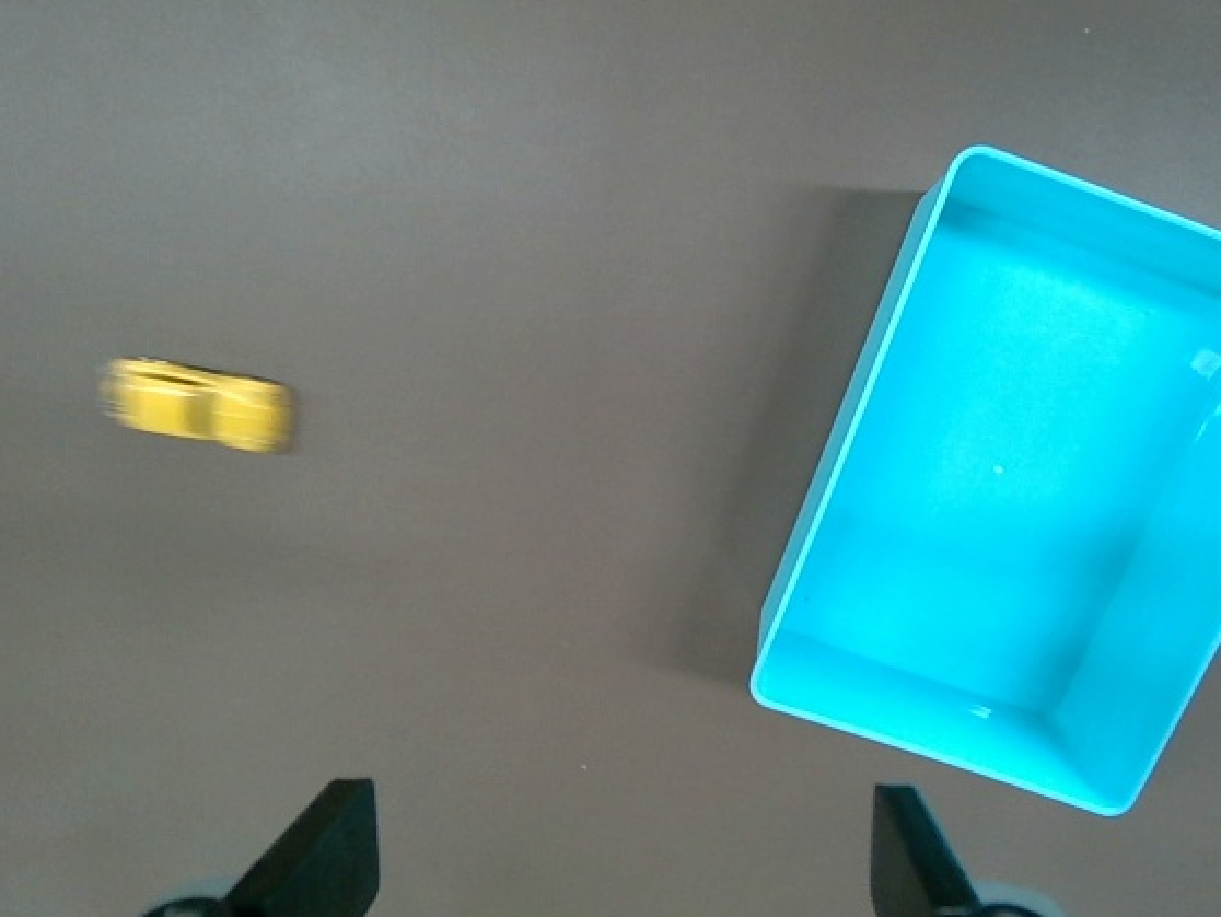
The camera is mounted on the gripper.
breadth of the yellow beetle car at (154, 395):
4.6cm
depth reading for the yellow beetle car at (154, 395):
55.8cm
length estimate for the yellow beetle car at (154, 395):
13.2cm
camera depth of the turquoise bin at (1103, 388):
54.0cm
